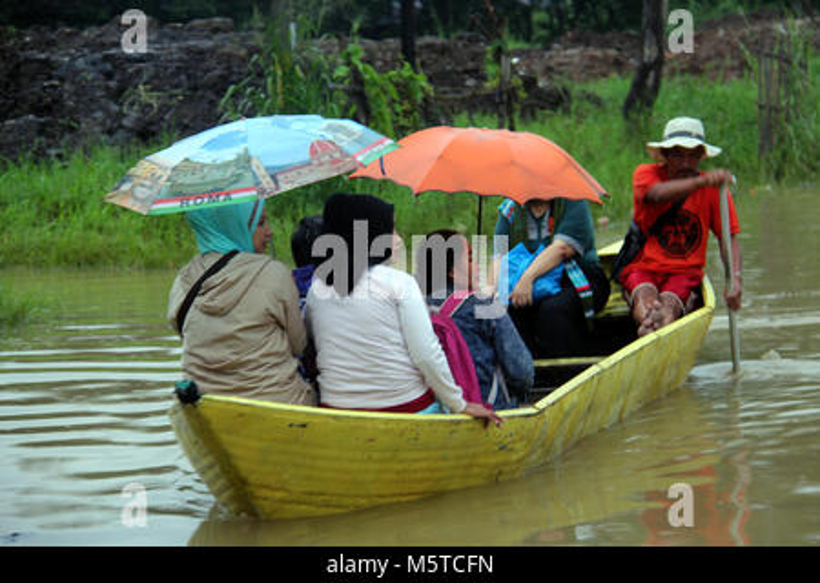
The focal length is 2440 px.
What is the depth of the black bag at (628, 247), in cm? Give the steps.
Endpoints: (639, 227), (616, 281)
Actual size ~ 34.0 cm
Size in pixels = sqrt((639 - 616)**2 + (281 - 227)**2) = 59 px
Depth = focal length * actual size / size in pixels = 2440 * 34.0 / 59 = 1406.1 cm
